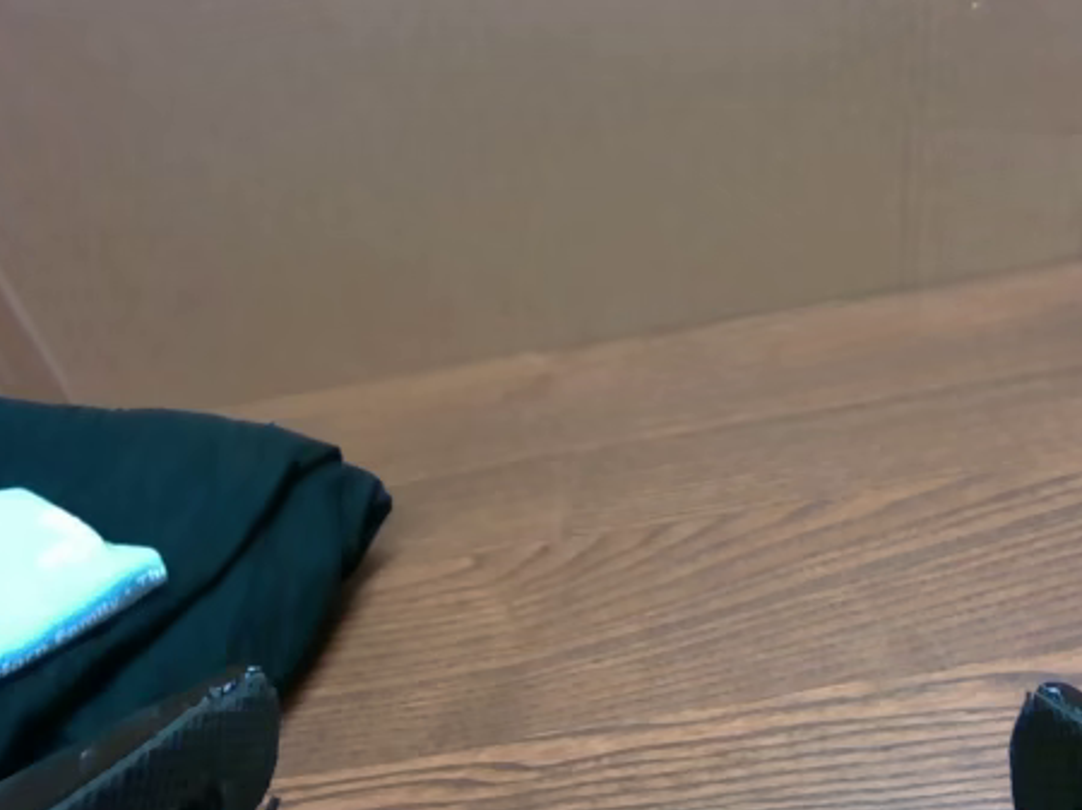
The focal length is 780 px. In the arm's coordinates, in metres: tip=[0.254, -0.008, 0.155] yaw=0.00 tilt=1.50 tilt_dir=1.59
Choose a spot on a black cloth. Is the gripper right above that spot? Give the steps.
Black cloth: pixel (224, 491)
Spot straight below the gripper: below the picture
Gap right in the picture ≈ -0.207 m
Gap up in the picture ≈ 0.222 m
Picture right, in the arm's axes = (cos(yaw), sin(yaw)) = (cos(0.00), sin(0.00)) = (1.000, 0.000)
Picture up, in the arm's axes = (-sin(yaw), cos(yaw)) = (0.000, 1.000)
Move = gap right · picture right + gap up · picture up = -0.207 · (1.000, 0.000) + 0.222 · (0.000, 1.000) = (-0.207, 0.222) m
Goal = tip + move = (0.254, -0.008) + (-0.207, 0.222) = (0.047, 0.214) m
Distance to move = √((-0.207)² + 0.222²) = 0.304 m
Lined up (within 0.02 m)? 0.304 ≥ 0.02, so no
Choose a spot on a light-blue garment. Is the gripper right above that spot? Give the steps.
Light-blue garment: pixel (6, 578)
Spot straight below the gripper: below the picture
Gap right in the picture ≈ -0.255 m
Gap up in the picture ≈ 0.156 m
Picture right, in the arm's axes = (cos(yaw), sin(yaw)) = (cos(0.00), sin(0.00)) = (1.000, 0.000)
Picture up, in the arm's axes = (-sin(yaw), cos(yaw)) = (0.000, 1.000)
Move = gap right · picture right + gap up · picture up = -0.255 · (1.000, 0.000) + 0.156 · (0.000, 1.000) = (-0.255, 0.156) m
Goal = tip + move = (0.254, -0.008) + (-0.255, 0.156) = (-0.001, 0.148) m
Distance to move = √((-0.255)² + 0.156²) = 0.299 m
Lined up (within 0.02 m)? 0.299 ≥ 0.02, so no
